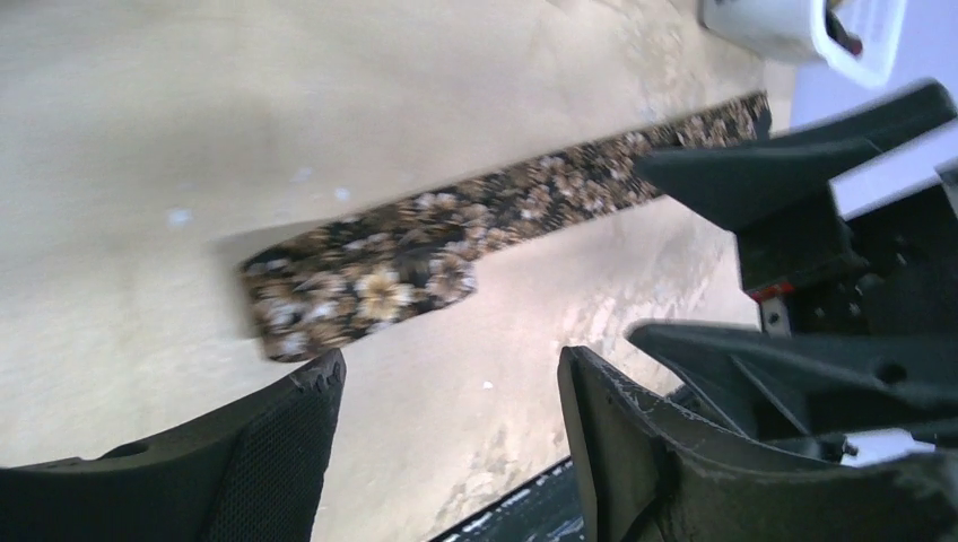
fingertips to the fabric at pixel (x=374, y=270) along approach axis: 0.066 metres
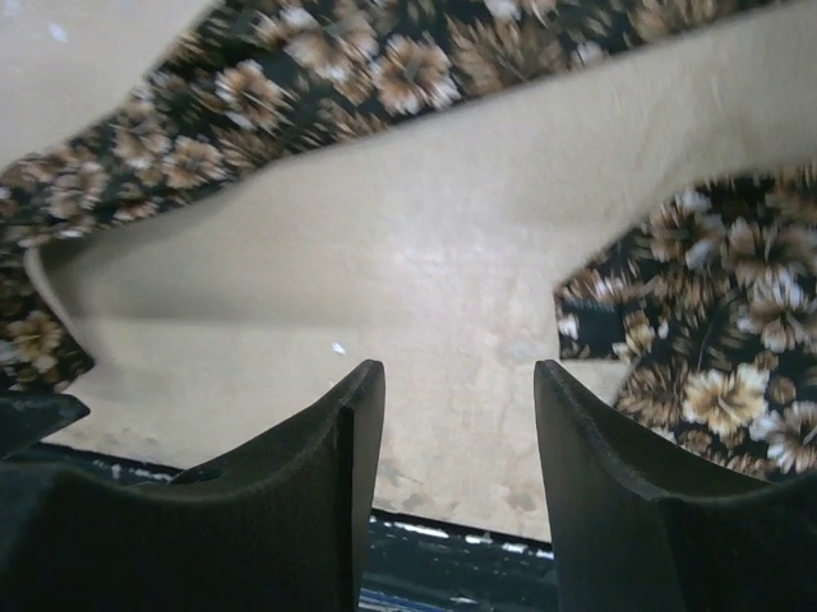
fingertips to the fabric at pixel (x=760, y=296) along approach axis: 0.033 metres
